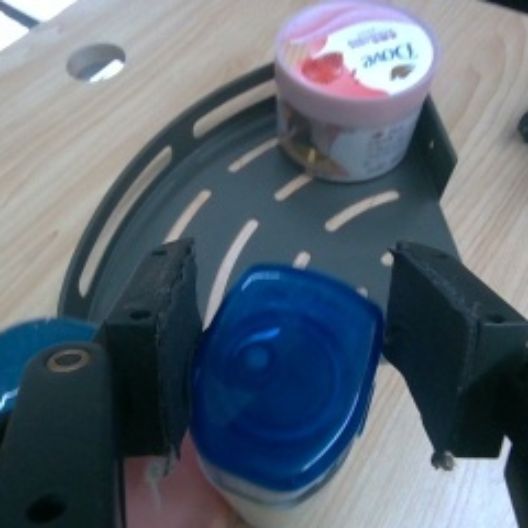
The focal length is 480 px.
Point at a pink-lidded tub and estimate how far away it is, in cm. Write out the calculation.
Location: (355, 47)
Endpoints: (278, 91), (427, 91)
Apparent span = 427 - 278 = 149 px
Physical span ≈ 8.5 cm
Depth = focal length · physical span / apparent span = 480 · 8.5 / 149 = 27.4 cm
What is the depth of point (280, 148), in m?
0.336
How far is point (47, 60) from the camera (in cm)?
40.4
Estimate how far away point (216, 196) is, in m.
0.316
